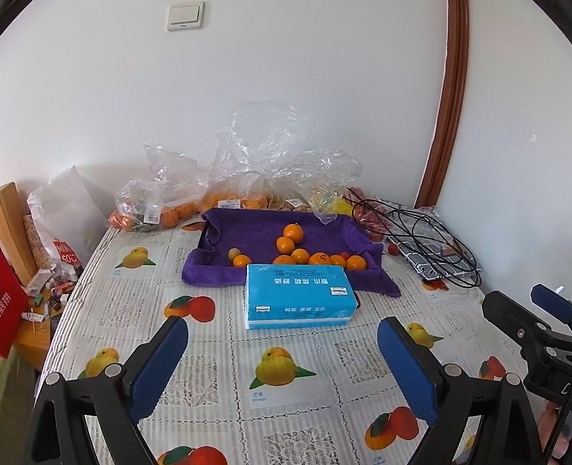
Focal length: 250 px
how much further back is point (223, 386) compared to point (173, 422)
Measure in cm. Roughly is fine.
5 centimetres
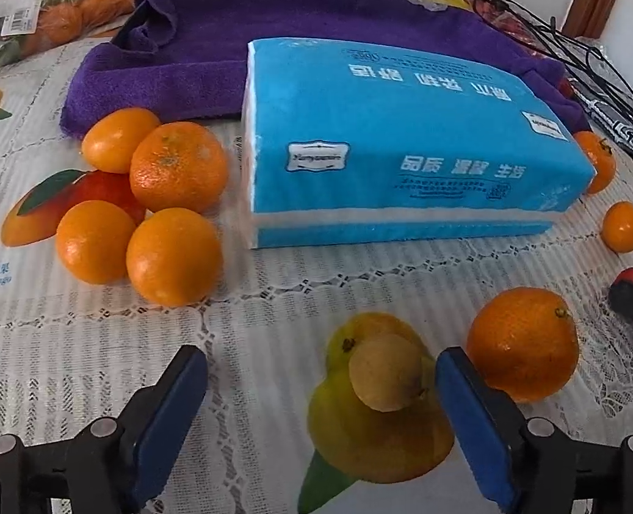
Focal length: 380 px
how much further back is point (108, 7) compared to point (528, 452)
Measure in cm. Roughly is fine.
22 centimetres
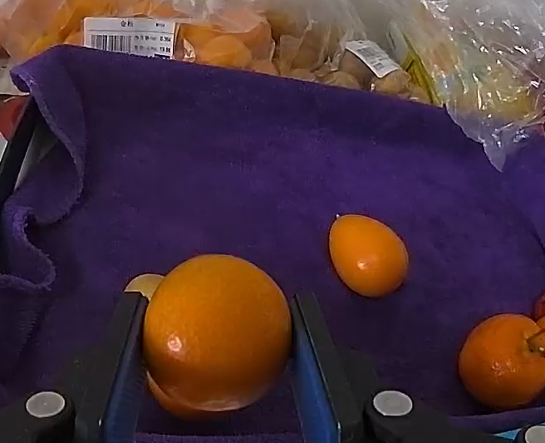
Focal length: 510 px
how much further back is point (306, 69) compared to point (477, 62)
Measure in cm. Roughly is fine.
5 centimetres
